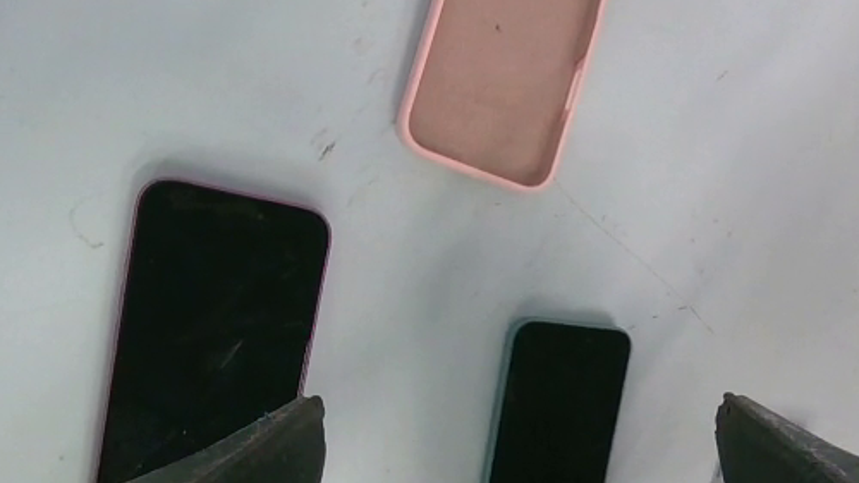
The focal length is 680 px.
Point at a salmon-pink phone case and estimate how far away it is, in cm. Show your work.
Pixel: (516, 7)
Edge pixels: (432, 10), (588, 55)
Span in the image = √((588 - 432)² + (55 - 10)²) = 162 px
True span ≈ 7.6 cm
Distance from the camera = focal length × true span / span in the image = 680 × 7.6 / 162 = 31.9 cm
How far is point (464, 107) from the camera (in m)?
0.298
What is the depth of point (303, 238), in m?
0.277
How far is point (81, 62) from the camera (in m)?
0.238
